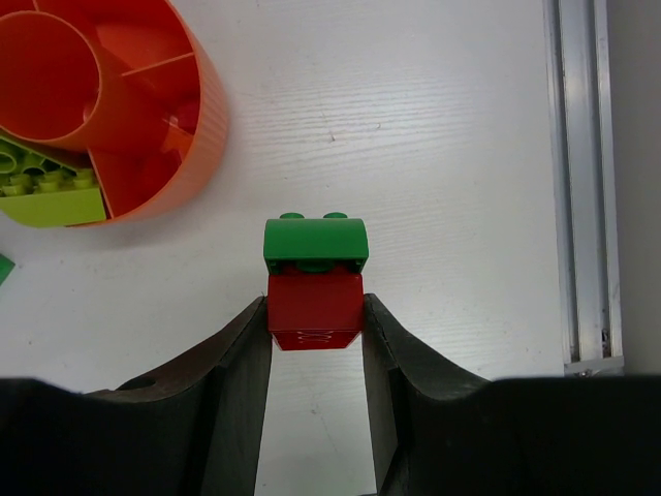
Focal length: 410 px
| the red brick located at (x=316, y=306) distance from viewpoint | 13.3 cm. |
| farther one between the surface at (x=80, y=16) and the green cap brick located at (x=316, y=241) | The surface at (x=80, y=16). |
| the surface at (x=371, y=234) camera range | 33.2 cm. |
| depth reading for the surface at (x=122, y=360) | 33.6 cm. |
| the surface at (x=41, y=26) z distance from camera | 20.0 cm. |
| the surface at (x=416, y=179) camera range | 32.8 cm. |
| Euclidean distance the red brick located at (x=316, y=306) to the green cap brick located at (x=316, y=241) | 2.2 cm. |
